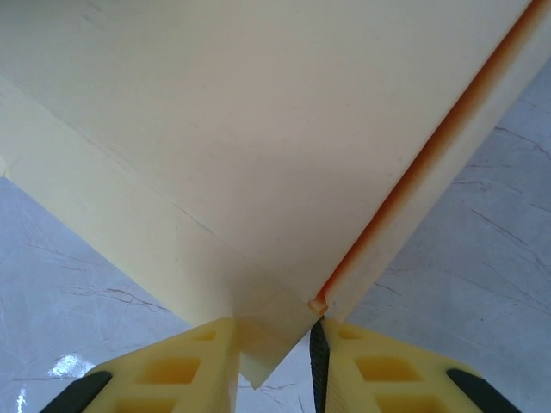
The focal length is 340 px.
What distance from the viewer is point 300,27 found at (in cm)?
7.4

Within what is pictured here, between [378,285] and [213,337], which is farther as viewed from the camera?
[378,285]

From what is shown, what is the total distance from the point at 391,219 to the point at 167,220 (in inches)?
2.27

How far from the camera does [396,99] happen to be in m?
0.073

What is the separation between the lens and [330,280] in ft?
0.281

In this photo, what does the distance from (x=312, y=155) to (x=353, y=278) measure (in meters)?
0.032

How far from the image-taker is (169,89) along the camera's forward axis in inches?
3.28

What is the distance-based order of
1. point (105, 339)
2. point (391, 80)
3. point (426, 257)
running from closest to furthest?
point (391, 80), point (426, 257), point (105, 339)

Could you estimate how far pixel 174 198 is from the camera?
8.9 centimetres

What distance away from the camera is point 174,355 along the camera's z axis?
69 mm

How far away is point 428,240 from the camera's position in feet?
0.343

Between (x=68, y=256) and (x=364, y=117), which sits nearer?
(x=364, y=117)

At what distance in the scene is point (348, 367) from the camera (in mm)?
63

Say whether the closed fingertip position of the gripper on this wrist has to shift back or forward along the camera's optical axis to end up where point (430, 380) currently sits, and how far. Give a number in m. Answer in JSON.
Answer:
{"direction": "back", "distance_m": 0.034}

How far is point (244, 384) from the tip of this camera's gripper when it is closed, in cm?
4.7

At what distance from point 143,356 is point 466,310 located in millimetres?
93

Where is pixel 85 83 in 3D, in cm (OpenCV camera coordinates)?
(-4.9, -3.3, 8.8)

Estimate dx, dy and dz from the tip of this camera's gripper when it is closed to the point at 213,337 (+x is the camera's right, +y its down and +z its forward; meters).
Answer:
(-0.015, -0.005, -0.015)

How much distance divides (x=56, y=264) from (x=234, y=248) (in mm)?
105

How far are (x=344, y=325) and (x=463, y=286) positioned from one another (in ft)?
0.152

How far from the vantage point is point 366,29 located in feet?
0.236

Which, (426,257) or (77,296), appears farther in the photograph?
(77,296)

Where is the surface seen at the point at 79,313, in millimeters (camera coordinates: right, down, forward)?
(-83, 46, 146)

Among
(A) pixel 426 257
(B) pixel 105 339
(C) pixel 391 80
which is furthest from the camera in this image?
(B) pixel 105 339

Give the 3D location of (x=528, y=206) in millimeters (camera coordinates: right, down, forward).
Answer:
(74, 0, 96)

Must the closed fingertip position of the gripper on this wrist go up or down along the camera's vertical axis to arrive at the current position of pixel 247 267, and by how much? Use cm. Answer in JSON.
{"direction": "up", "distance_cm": 2.0}
